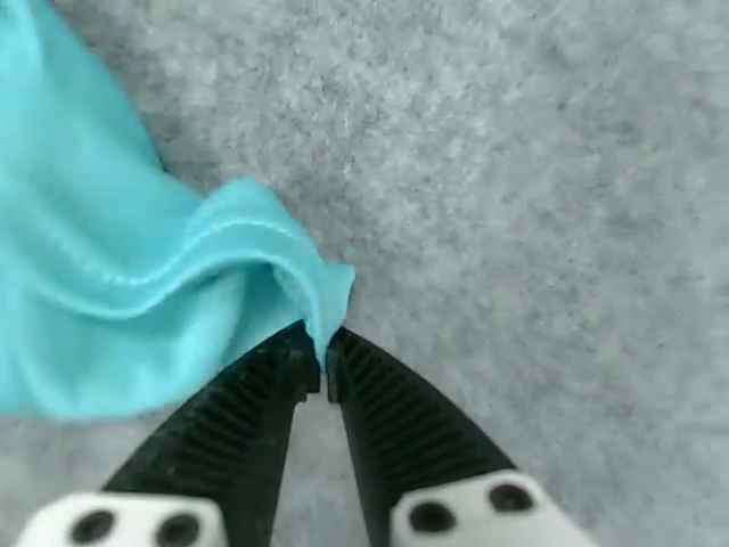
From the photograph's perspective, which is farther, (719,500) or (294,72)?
(719,500)

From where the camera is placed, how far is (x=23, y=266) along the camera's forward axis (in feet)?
0.359

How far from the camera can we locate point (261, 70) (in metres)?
0.124

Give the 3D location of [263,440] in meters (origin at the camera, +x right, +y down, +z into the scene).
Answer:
(-0.017, 0.031, 0.093)

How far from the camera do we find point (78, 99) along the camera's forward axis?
0.354 feet

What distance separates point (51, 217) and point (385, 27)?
0.088 meters

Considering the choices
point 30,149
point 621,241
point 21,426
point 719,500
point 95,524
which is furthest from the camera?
point 719,500

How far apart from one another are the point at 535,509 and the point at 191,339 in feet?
0.267

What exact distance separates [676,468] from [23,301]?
21.4 centimetres

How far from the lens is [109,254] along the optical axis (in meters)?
0.114

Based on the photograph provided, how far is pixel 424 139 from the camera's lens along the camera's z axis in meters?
0.136

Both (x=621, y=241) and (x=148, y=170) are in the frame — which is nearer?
(x=148, y=170)

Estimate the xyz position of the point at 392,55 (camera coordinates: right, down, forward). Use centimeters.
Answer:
(0.9, -5.3, 13.0)

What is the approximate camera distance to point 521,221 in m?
0.150

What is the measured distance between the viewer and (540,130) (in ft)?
0.473

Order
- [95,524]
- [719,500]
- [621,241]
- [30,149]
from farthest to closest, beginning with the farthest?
[719,500]
[621,241]
[30,149]
[95,524]

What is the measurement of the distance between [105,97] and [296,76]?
43mm

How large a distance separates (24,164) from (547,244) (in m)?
0.134

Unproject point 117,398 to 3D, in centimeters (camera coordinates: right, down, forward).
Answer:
(-5.6, 3.1, 12.1)

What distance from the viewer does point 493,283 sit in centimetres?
15.3

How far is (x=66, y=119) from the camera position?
0.351 feet

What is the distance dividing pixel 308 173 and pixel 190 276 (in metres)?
0.039
